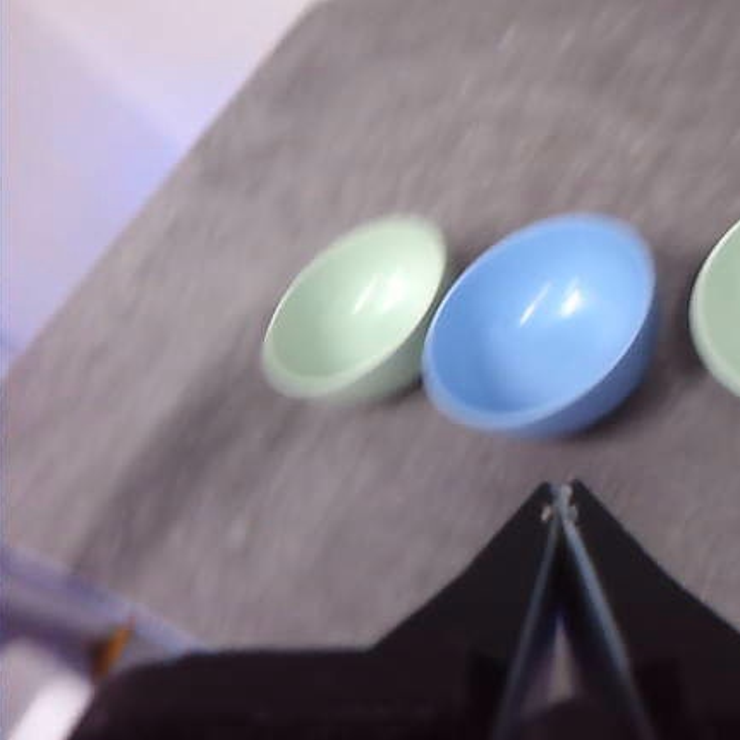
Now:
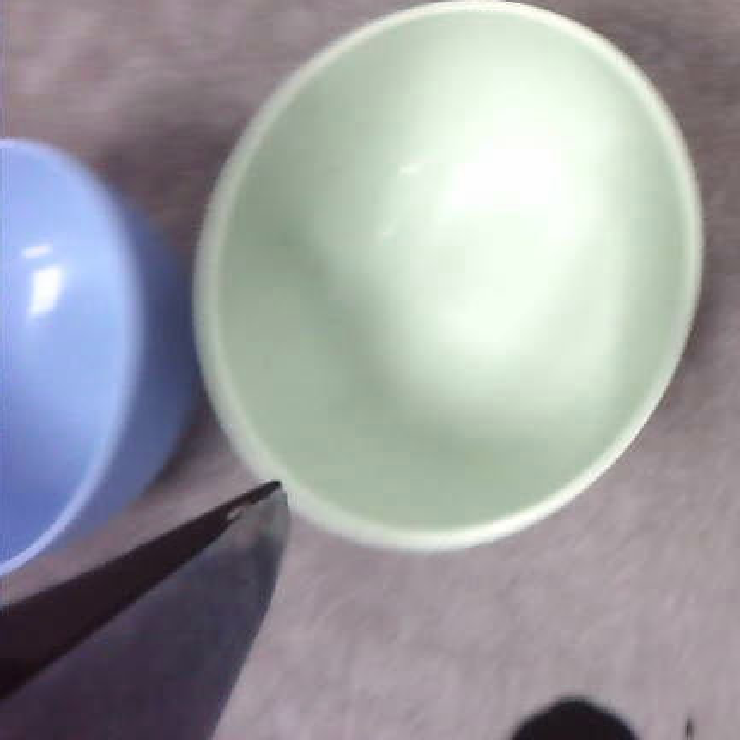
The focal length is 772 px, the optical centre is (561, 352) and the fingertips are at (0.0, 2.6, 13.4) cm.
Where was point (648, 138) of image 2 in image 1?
out of view
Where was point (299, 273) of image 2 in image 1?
[736, 308]
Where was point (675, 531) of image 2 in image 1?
out of view
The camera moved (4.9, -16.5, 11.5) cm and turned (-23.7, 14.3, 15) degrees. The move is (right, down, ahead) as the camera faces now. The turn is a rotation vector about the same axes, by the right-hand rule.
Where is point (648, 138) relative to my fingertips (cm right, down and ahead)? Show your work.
In image 1: out of view, so can't triangulate
Depth ≈ 19.2 cm
Right of the camera = (x − centre x) × depth / focal length = (648 − 561) × 19.2 / 772 = 2.2 cm
Down from the camera = (y − centre y) × depth / focal length = (138 − 352) × 19.2 / 772 = -5.3 cm
Offset = (right, down, depth) − fingertips = (2.2, -5.3, 19.2) − (0.0, 2.6, 13.4) = (2.2, -7.9, 5.8) cm
Between the fingers? no
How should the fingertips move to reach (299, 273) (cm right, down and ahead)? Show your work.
In image 1: (736, 308)
Lens distortion: small
Corrected for the turn = (736, 308) rotated by (23.7, -14.3, -15) degrees = (485, -58)
Shift in y = -58 − 273 = -331 px
Pixels from centre = -58 − 352 = -410 px
Depth = (focal length × move down − pixels from centre × move ahead) / shift = (772 × (-16.5) − (-410) × 11.5) / (-331) = (-12738 − (-4715)) / (-331) = -8023 / (-331) = 24.2 cm
Right of the camera = (x − centre x) × depth / focal length = (299 − 561) × 24.2 / 772 = -8.2 cm
Down from the camera = (y − centre y) × depth / focal length = (273 − 352) × 24.2 / 772 = -2.5 cm
Offset = (right, down, depth) − fingertips = (-8.2, -2.5, 24.2) − (0.0, 2.6, 13.4) = (-8.2, -5.1, 10.8) cm
Between the fingers? no
